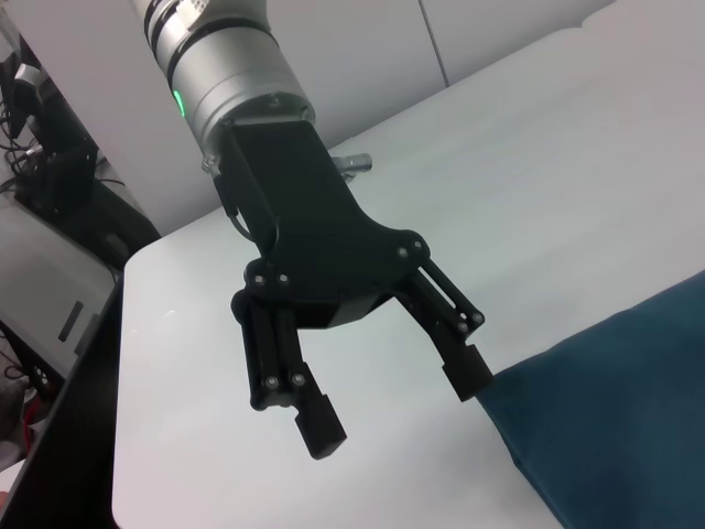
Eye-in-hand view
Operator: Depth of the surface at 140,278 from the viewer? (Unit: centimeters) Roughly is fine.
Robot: about 71cm
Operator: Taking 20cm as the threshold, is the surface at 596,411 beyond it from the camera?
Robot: yep
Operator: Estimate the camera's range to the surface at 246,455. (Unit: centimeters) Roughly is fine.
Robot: about 43cm
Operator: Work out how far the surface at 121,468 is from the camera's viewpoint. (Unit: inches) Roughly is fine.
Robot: about 19in
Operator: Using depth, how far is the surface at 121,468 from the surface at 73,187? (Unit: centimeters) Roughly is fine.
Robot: about 108cm
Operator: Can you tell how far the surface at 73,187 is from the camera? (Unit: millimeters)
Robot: about 1408mm
